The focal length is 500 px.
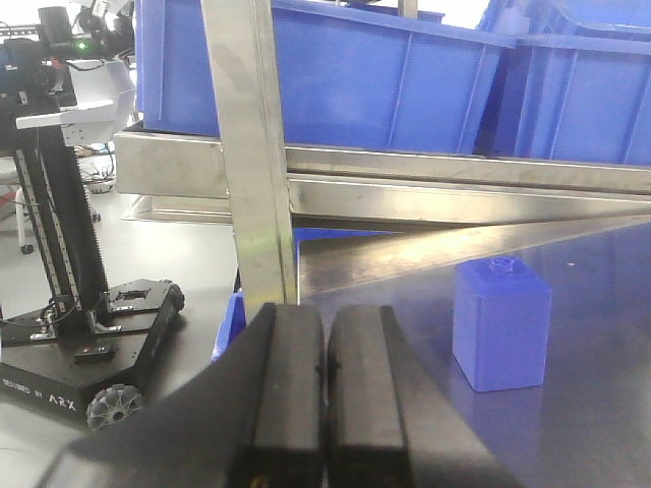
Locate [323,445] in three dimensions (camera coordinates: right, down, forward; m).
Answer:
(0.001, 0.033, 0.073)

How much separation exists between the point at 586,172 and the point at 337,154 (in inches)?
11.95

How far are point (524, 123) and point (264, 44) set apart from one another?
13.40 inches

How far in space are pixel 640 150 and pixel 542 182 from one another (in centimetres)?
14.2

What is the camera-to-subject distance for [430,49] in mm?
620

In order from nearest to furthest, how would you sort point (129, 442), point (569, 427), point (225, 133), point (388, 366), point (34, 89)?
point (129, 442), point (388, 366), point (569, 427), point (225, 133), point (34, 89)

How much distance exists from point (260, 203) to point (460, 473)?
0.49 m

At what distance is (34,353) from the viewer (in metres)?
1.40

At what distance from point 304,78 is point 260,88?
0.12 metres

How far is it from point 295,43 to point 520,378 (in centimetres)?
44.7

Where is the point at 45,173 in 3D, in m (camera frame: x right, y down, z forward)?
(-0.672, -0.118, 1.267)

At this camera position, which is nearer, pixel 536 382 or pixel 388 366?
pixel 388 366

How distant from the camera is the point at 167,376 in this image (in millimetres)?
1478

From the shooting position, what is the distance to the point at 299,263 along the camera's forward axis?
19.80 inches

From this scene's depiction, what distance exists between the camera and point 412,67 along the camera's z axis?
0.63 meters

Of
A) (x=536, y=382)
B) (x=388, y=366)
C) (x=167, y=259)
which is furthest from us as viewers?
(x=167, y=259)

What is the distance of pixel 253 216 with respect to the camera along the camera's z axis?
1.798 ft

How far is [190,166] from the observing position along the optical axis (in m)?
0.56

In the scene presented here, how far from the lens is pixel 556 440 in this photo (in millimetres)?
271

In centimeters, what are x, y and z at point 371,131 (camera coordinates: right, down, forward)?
(7.5, -11.5, 64.9)

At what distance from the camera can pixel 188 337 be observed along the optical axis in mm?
1619

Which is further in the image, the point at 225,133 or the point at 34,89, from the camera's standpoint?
the point at 34,89

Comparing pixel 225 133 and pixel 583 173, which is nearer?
pixel 225 133
